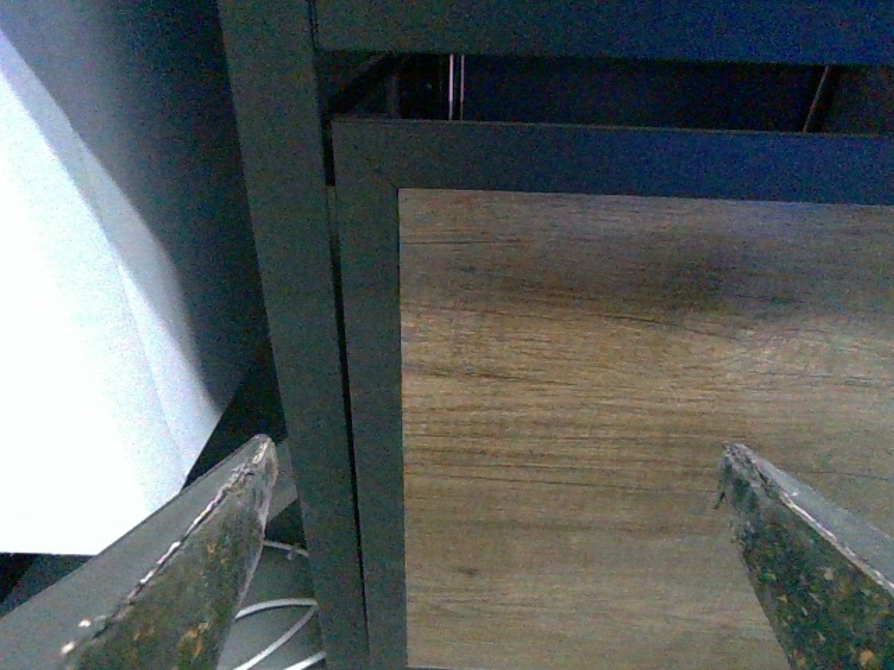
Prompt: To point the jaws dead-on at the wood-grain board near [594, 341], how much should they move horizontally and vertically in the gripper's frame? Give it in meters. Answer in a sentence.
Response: The in-plane displacement from the gripper axis to the wood-grain board near [594, 341] amounts to 0.062 m right and 0.063 m down.

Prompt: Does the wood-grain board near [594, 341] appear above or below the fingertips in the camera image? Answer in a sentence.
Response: The wood-grain board near [594, 341] appears above the fingertips in the camera image.

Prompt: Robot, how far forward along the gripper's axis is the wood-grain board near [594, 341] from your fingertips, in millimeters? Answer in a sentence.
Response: Projected onto the approach axis, the distance from the fingertips to the wood-grain board near [594, 341] comes to 151 mm.

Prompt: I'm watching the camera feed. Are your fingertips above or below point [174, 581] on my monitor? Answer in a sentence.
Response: The fingertips appear above point [174, 581] in the camera image.

